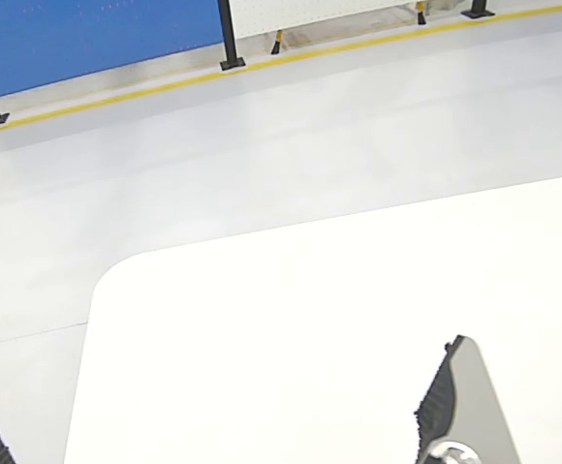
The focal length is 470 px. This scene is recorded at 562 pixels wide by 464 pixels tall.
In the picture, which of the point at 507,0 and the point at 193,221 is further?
the point at 507,0

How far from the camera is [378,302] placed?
36.7cm

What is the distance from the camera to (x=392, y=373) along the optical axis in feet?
1.024

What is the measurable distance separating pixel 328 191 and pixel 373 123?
1.740 ft

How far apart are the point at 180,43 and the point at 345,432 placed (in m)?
2.814

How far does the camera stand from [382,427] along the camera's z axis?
0.914 ft

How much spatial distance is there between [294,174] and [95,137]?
1120 mm

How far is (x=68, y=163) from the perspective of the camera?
7.134ft

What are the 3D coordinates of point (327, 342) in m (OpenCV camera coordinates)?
(0.034, 0.079, 0.336)

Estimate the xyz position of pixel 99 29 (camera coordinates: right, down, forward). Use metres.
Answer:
(-0.978, -1.090, 2.604)

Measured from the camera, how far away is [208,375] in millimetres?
316

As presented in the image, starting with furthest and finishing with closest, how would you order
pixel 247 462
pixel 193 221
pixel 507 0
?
pixel 507 0, pixel 193 221, pixel 247 462

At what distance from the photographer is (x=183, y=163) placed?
6.690 feet

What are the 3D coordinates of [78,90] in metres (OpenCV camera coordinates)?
(-1.197, -0.842, 2.791)

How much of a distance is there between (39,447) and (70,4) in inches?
91.19

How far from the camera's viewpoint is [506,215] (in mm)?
443

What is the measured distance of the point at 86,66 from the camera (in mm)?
2684

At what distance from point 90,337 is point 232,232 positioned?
1.274m

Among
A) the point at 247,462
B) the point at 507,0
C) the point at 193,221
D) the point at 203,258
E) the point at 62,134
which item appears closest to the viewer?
the point at 247,462

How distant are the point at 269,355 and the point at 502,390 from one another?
152 millimetres

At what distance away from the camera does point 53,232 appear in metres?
1.732

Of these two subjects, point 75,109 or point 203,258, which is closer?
point 203,258

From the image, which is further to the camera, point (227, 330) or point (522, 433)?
point (227, 330)
